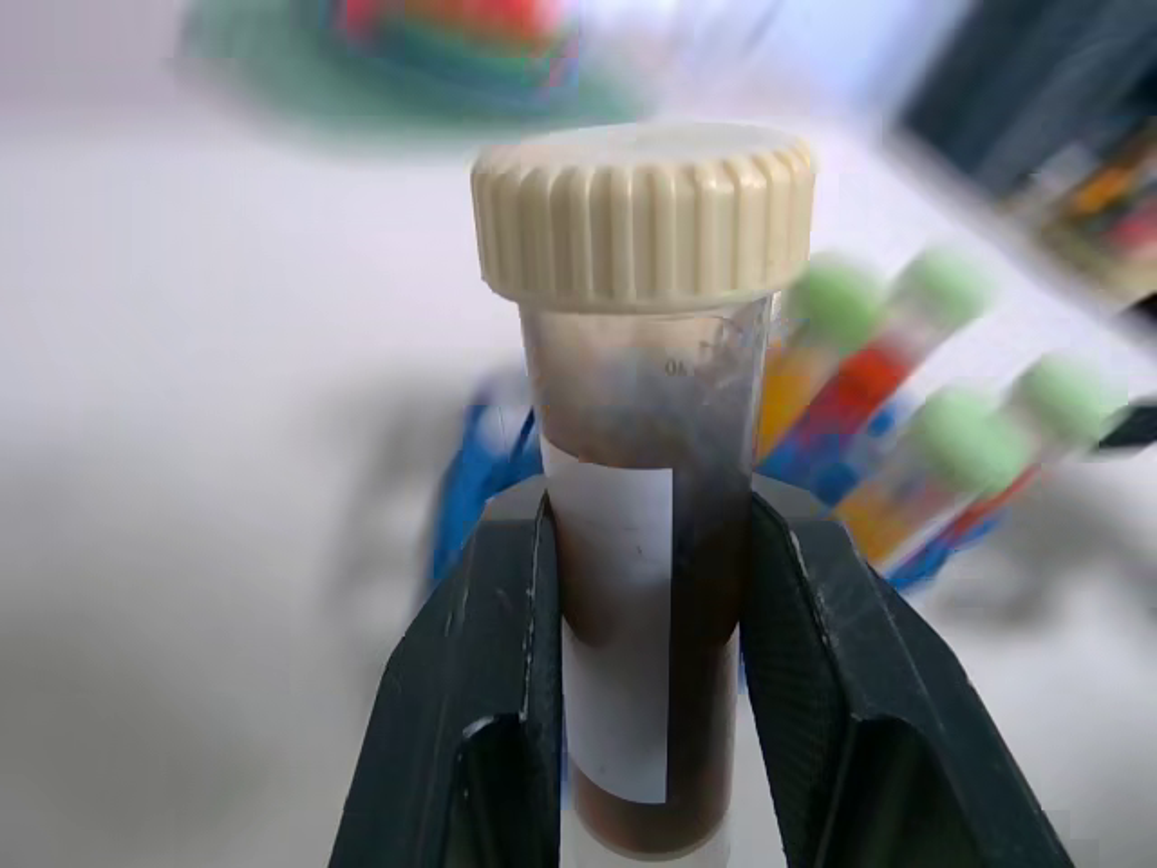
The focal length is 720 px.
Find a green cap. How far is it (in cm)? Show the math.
Location: (1058, 389)
Edges: (1029, 368), (1108, 430)
Span in pixels = √((1108 − 1029)² + (430 − 368)²) = 100 px
Real span ≈ 3.5 cm
Distance from the camera = focal length × real span ÷ span in pixels = 720 × 3.5 ÷ 100 = 25.2 cm
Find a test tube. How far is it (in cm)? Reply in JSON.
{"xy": [644, 245], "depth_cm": 6.4}
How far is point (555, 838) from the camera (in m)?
0.07
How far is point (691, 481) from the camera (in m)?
0.08
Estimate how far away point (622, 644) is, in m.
0.09
